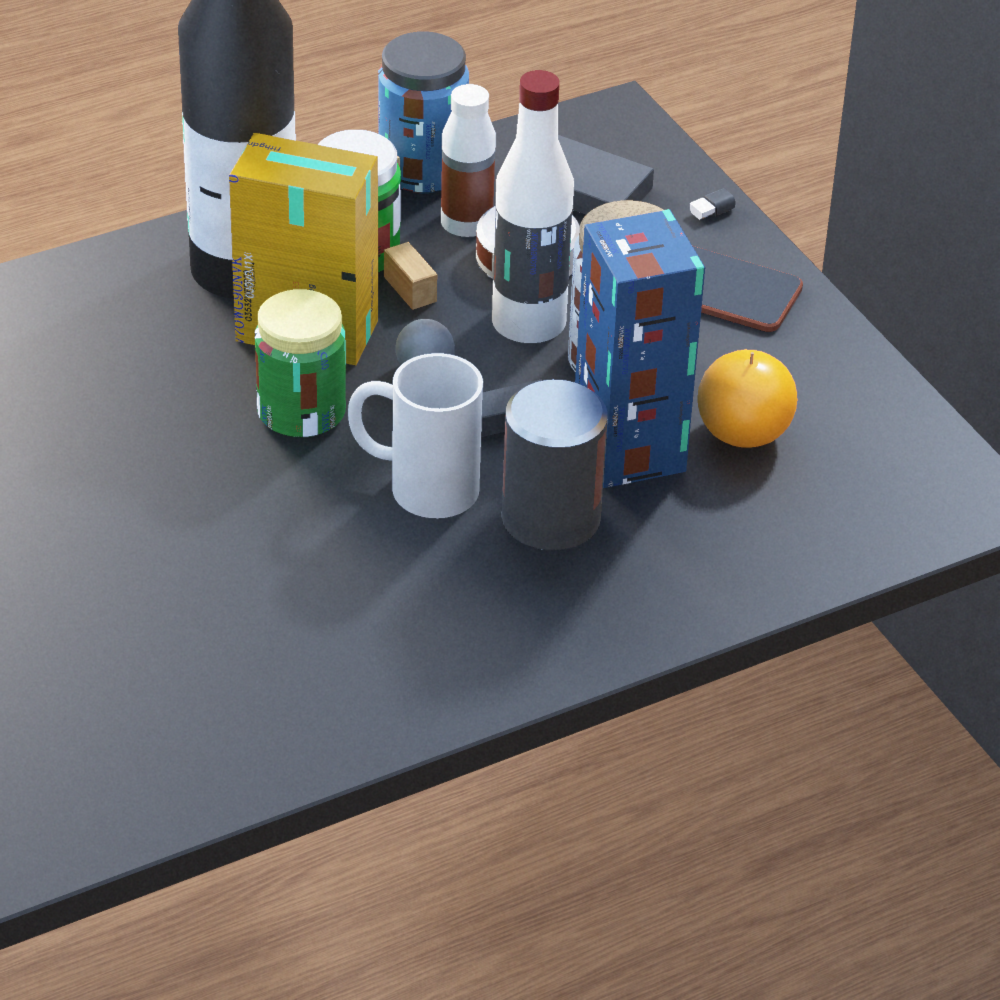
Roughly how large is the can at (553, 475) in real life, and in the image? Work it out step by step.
Physical size ≈ 12.6 cm
Endpoints: (551, 550), (557, 380)
Size in the image = √((557 − 551)² + (550 − 380)²) = 170 px
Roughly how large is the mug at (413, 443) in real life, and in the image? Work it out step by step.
Physical size ≈ 11.7 cm
Endpoints: (411, 512), (416, 357)
Size in the image = √((416 − 411)² + (512 − 357)²) = 155 px
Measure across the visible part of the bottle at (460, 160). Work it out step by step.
Physical size ≈ 4.3 cm
Endpoints: (442, 160), (494, 161)
Size in the image = √((494 − 442)² + (161 − 160)²) = 52 px
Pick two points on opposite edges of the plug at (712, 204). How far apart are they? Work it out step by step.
Physical size ≈ 3.9 cm
Endpoints: (692, 213), (733, 196)
Size in the image = √((733 − 692)² + (213 − 196)²) = 44 px
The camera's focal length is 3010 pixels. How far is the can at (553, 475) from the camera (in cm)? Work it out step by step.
Distance = focal length × physical size ÷ size in the image = 3010 × 12.6 ÷ 170 = 223.1 cm
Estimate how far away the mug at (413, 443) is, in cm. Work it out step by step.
Distance = focal length × physical size ÷ size in the image = 3010 × 11.7 ÷ 155 = 227.2 cm
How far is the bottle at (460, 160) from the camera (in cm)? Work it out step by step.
Distance = focal length × physical size ÷ size in the image = 3010 × 4.3 ÷ 52 = 248.9 cm
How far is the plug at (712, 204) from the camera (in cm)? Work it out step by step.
Distance = focal length × physical size ÷ size in the image = 3010 × 3.9 ÷ 44 = 266.8 cm
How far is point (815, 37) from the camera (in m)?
3.913
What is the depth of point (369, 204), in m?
2.312
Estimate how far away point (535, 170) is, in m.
2.301
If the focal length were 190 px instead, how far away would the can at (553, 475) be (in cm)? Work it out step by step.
Distance = focal length × physical size ÷ size in the image = 190 × 12.6 ÷ 170 = 14.1 cm
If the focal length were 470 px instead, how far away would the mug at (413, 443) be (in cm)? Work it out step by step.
Distance = focal length × physical size ÷ size in the image = 470 × 11.7 ÷ 155 = 35.5 cm
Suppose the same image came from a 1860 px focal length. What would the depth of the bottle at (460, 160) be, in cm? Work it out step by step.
Distance = focal length × physical size ÷ size in the image = 1860 × 4.3 ÷ 52 = 153.8 cm
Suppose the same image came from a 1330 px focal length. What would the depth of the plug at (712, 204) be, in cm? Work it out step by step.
Distance = focal length × physical size ÷ size in the image = 1330 × 3.9 ÷ 44 = 117.9 cm
